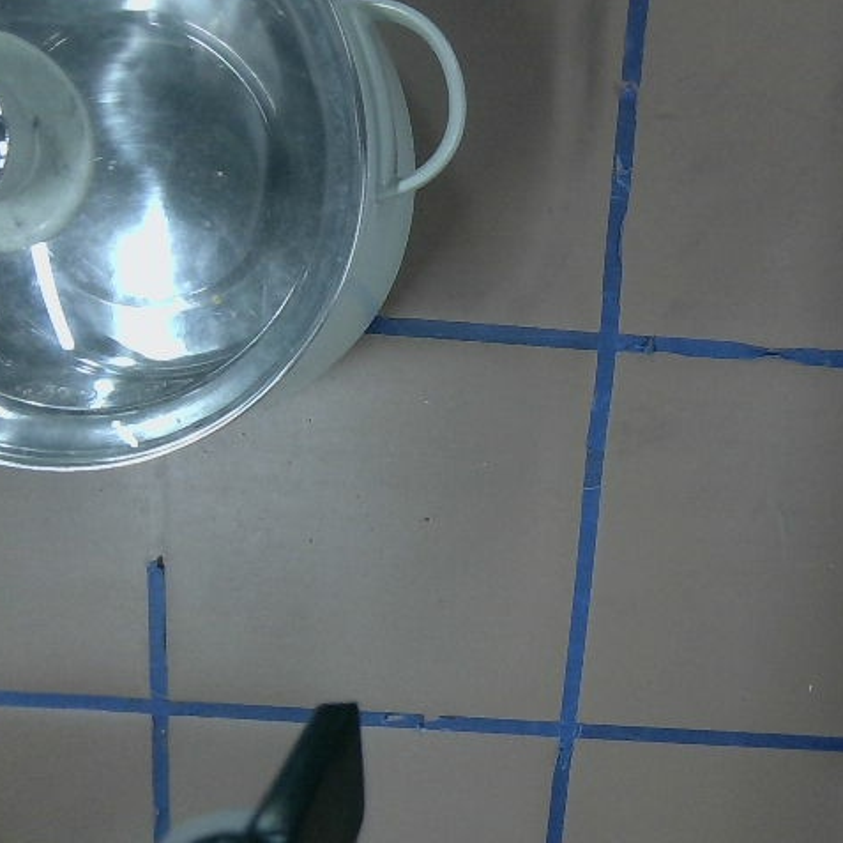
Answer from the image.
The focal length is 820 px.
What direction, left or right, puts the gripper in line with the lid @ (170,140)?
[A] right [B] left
[B]
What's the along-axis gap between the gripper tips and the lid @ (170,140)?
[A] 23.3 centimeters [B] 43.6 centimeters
[A]
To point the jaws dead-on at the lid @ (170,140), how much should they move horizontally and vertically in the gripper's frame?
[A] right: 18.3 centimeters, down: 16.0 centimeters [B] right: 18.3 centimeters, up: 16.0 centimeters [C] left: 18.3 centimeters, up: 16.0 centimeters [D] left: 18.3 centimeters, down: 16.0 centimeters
[C]
